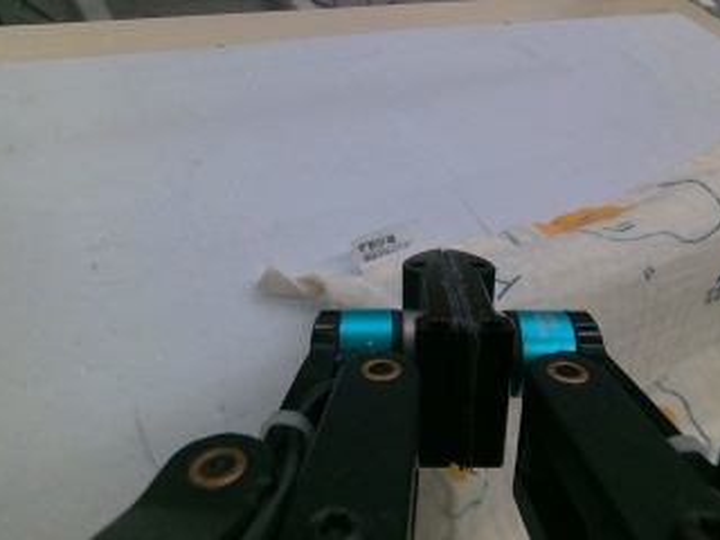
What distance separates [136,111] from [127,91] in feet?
0.06

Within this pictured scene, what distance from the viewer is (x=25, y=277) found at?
169 mm

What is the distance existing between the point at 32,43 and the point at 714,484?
12.61 inches

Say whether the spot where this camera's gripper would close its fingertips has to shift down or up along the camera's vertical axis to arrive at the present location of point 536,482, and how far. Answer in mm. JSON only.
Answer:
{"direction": "down", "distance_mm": 24}

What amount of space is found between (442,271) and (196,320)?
101 millimetres

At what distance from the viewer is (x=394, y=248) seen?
197 millimetres

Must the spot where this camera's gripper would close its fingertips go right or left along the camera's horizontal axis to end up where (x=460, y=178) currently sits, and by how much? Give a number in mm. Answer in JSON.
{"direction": "right", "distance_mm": 30}

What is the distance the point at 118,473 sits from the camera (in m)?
0.14

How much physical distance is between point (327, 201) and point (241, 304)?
2.41 inches

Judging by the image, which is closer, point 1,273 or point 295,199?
point 1,273

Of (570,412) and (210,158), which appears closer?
(570,412)

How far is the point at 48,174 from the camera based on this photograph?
7.85 inches

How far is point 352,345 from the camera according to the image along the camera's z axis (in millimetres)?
83

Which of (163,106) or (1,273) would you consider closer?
(1,273)

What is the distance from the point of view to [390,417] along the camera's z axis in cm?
6.0

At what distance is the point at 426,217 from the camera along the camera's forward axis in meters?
0.21

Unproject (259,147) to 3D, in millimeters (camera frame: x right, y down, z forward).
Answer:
(-45, -55, 224)

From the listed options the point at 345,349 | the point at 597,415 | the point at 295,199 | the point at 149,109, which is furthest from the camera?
the point at 149,109

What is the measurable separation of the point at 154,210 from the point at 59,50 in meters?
0.13

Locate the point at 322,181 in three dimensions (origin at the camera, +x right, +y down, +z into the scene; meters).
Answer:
(-0.016, -0.039, 0.215)

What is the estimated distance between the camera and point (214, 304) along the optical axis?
0.17 m

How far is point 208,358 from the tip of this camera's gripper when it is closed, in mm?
83

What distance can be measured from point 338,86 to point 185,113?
8.0 centimetres

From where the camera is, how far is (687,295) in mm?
158

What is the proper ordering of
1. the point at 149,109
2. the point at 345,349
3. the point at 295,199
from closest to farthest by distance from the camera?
the point at 345,349, the point at 295,199, the point at 149,109

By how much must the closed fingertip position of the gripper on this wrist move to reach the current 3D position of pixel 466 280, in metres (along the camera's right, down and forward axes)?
(0.002, -0.006, -0.021)

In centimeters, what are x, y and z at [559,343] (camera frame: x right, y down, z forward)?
(3.3, 1.2, 7.9)
